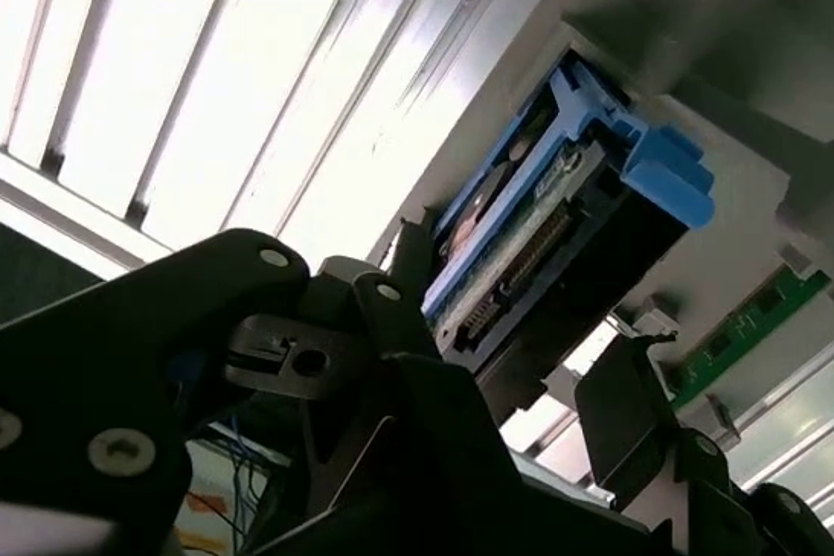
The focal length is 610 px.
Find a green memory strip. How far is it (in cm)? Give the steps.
Pixel: (772, 305)
Edge pixels: (673, 389), (801, 280)
Size in the image = √((801 − 673)² + (389 − 280)²) = 168 px
Real size ≈ 7.4 cm
Distance from the camera = focal length × real size ÷ size in the image = 610 × 7.4 ÷ 168 = 26.9 cm
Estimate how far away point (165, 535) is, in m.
0.062
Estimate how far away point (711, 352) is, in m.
0.283
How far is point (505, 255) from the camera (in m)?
0.133
